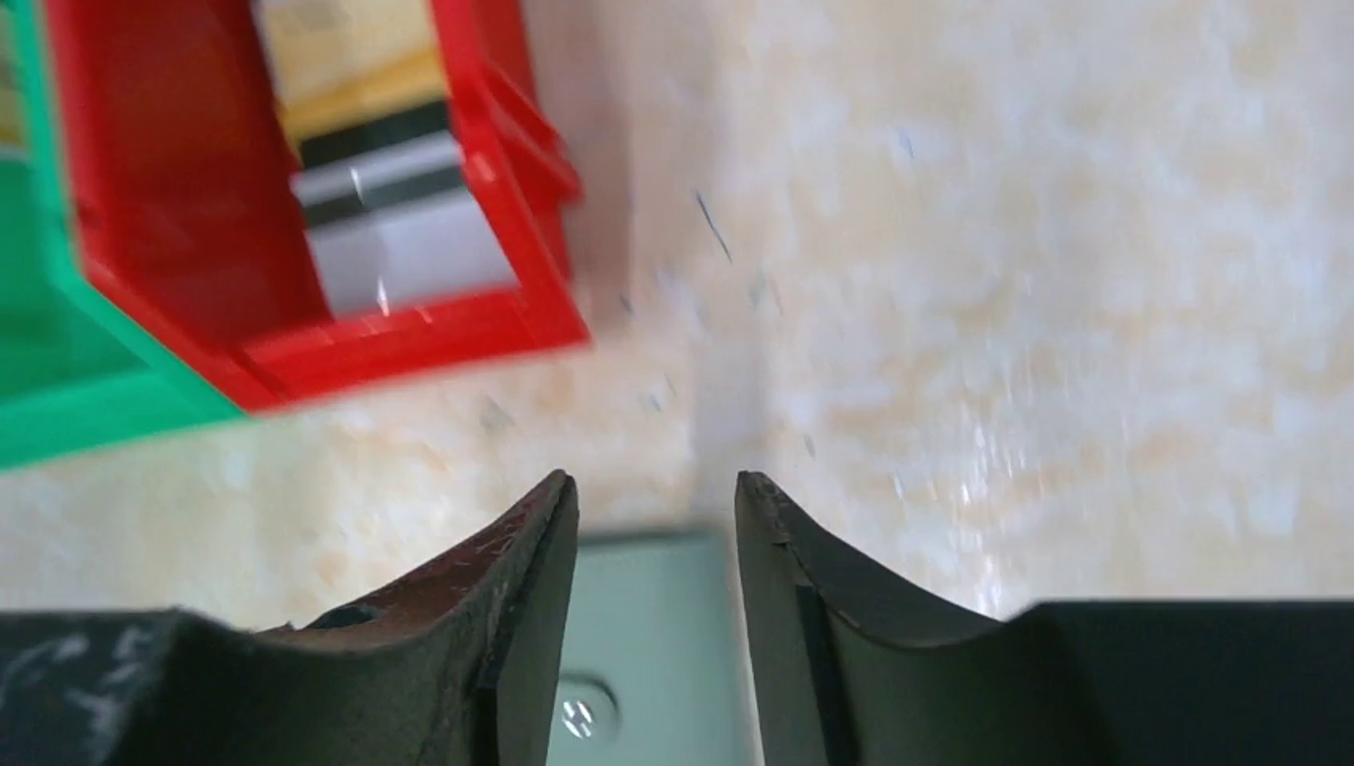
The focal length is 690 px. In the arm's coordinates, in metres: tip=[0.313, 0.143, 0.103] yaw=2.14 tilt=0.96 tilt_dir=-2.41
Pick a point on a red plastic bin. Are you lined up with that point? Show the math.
Red plastic bin: at (190, 227)
Where the gripper would land if it went straight down: (716, 466)
Gap right in the picture: about -0.153 m
Gap up in the picture: about 0.071 m
Picture right, in the arm's axes = (cos(yaw), sin(yaw)) = (cos(2.14), sin(2.14)) = (-0.539, 0.842)
Picture up, in the arm's axes = (-sin(yaw), cos(yaw)) = (-0.842, -0.539)
Move = gap right * picture right + gap up * picture up = -0.153 * (-0.539, 0.842) + 0.071 * (-0.842, -0.539) = (0.023, -0.167) m
Target = tip + move = (0.313, 0.143) + (0.023, -0.167) = (0.336, -0.024) m
Length of the move = sqrt(0.023^2 + (-0.167)^2) = 0.169 m
Lined up (within 0.02 m)? 0.169 >= 0.02, so no
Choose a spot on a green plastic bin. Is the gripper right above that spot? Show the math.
Green plastic bin: at (96, 386)
Where the gripper would land if it went straight down: (716, 466)
Gap right in the picture: about -0.197 m
Gap up in the picture: about 0.024 m
Picture right, in the arm's axes = (cos(yaw), sin(yaw)) = (cos(2.14), sin(2.14)) = (-0.539, 0.842)
Picture up, in the arm's axes = (-sin(yaw), cos(yaw)) = (-0.842, -0.539)
Move = gap right * picture right + gap up * picture up = -0.197 * (-0.539, 0.842) + 0.024 * (-0.842, -0.539) = (0.086, -0.179) m
Target = tip + move = (0.313, 0.143) + (0.086, -0.179) = (0.399, -0.036) m
Length of the move = sqrt(0.086^2 + (-0.179)^2) = 0.199 m
Lined up (within 0.02 m)? 0.199 >= 0.02, so no
